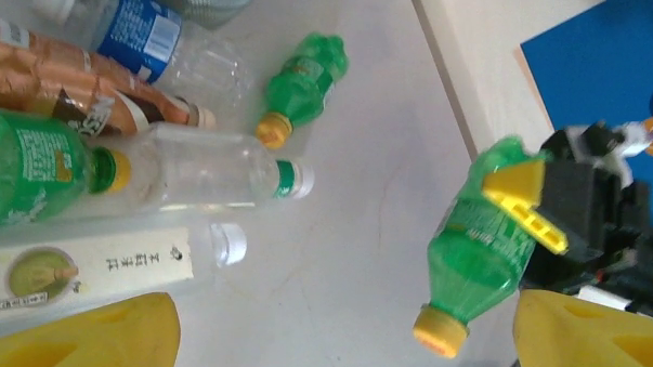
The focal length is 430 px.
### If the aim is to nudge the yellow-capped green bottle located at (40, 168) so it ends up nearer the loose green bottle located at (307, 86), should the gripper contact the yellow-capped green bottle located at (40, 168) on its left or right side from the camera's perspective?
Left

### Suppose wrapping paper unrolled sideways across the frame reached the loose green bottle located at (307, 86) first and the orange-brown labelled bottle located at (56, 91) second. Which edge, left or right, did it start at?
Right

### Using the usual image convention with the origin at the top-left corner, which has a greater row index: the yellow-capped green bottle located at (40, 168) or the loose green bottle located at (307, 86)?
The yellow-capped green bottle

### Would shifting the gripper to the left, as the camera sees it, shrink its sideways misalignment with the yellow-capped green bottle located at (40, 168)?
Yes

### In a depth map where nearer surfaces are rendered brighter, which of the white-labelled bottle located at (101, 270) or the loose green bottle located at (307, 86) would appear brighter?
The white-labelled bottle

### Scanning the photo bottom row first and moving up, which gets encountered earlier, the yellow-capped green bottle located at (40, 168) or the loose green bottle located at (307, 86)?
The yellow-capped green bottle

